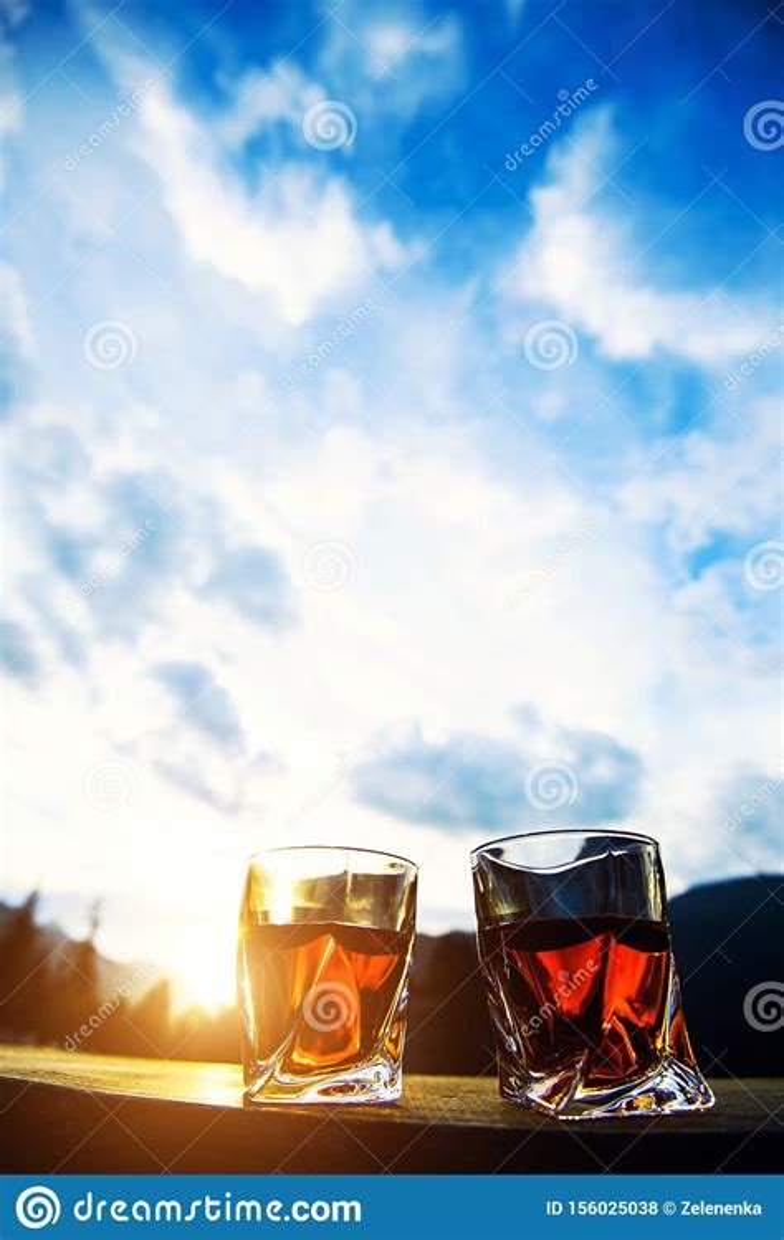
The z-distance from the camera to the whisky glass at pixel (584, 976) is two hundred ninety-nine millimetres.
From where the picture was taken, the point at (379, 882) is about three hundred twenty-eight millimetres away.
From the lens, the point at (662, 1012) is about three hundred four millimetres away.
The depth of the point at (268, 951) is three hundred twenty millimetres.
